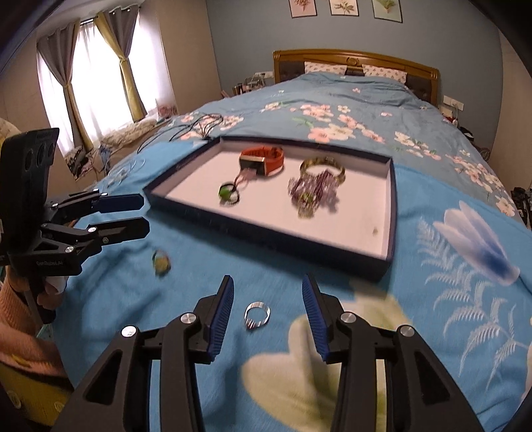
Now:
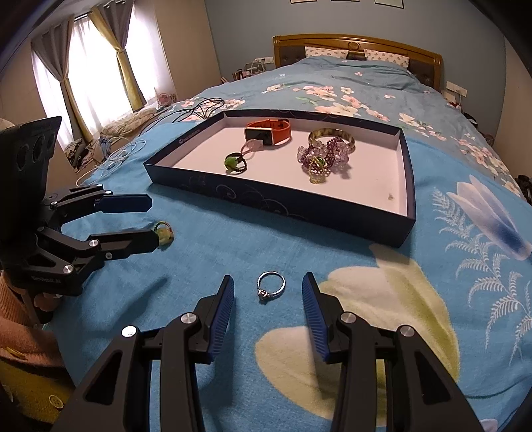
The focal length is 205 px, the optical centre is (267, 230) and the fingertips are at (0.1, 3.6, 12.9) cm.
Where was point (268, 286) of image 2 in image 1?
[255, 317]
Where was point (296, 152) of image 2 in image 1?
[287, 183]
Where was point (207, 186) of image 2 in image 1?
[202, 218]
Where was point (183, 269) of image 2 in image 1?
[178, 296]
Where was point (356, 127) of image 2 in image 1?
[347, 156]
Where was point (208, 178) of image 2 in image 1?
[203, 211]
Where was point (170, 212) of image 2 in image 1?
[167, 241]
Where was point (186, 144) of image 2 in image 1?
[183, 170]
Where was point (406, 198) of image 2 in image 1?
[389, 234]
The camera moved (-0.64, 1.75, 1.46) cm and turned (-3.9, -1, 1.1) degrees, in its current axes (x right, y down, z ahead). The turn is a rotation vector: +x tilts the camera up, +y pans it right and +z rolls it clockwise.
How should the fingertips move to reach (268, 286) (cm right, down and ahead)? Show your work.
Same point in image 1: (255, 317)
Lens distortion: too large to triangulate
Estimated depth ≈ 13.1 cm
Right of the camera = (x - centre x) * depth / focal length = (268 - 267) * 13.1 / 205 = 0.1 cm
Down from the camera = (y - centre y) * depth / focal length = (286 - 230) * 13.1 / 205 = 3.6 cm
Offset = (right, down, depth) - fingertips = (0.1, 3.6, 13.1) - (0.1, 3.6, 12.9) = (0.0, 0.0, 0.2) cm
Would the fingertips close on that exact spot? yes
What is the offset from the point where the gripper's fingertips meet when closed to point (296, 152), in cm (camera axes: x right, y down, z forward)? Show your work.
Same point in image 1: (287, 183)
Lens distortion: too large to triangulate
Estimated depth ≈ 23.7 cm
Right of the camera ≈ 3.6 cm
Down from the camera ≈ -9.6 cm
Offset = (right, down, depth) - fingertips = (3.6, -9.6, 23.7) - (0.1, 3.6, 12.9) = (3.5, -13.2, 10.8) cm
Would the fingertips close on that exact spot? no
